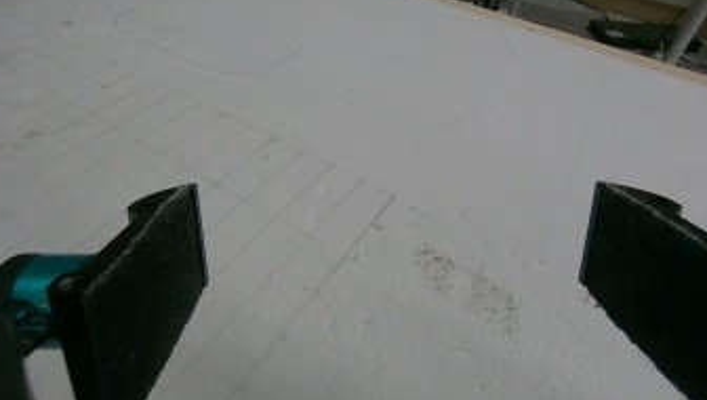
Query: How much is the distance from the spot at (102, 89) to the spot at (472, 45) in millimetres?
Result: 275
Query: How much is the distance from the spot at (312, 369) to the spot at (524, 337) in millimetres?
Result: 86
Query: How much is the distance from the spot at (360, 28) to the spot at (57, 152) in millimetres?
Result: 244
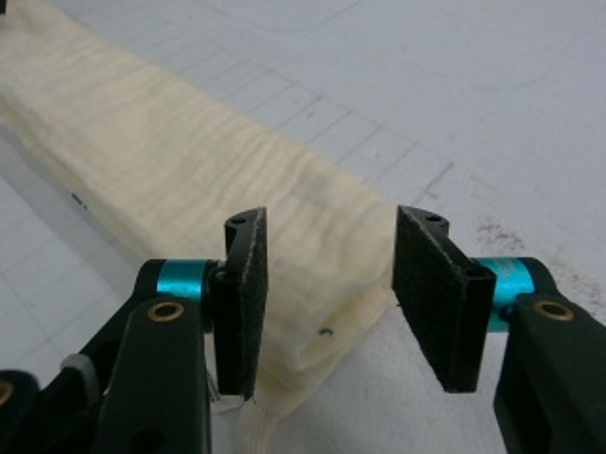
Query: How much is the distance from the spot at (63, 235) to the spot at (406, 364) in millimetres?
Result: 140
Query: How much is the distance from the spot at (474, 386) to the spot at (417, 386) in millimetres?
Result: 53
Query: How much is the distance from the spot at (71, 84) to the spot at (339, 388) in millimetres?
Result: 184
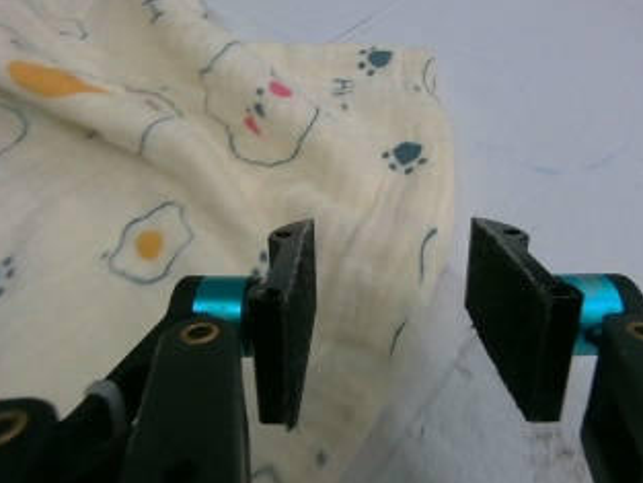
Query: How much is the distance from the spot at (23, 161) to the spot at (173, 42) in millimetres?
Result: 76
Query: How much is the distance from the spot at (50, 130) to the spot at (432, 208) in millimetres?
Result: 149
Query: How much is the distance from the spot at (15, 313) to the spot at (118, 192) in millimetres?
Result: 49
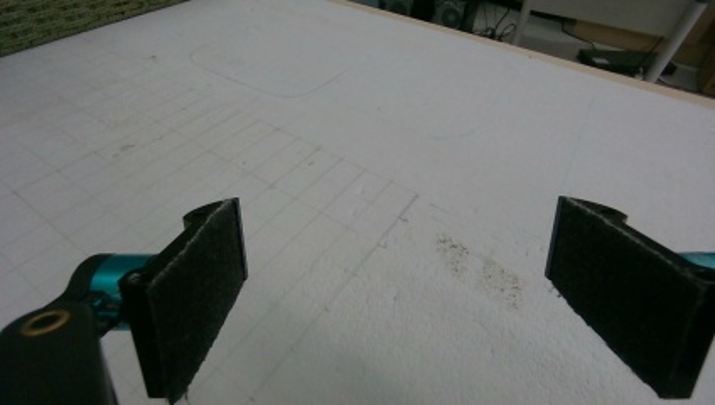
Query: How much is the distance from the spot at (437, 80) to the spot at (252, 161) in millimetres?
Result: 193
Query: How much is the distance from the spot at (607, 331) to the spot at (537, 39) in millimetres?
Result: 2503
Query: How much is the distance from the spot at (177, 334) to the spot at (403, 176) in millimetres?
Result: 189
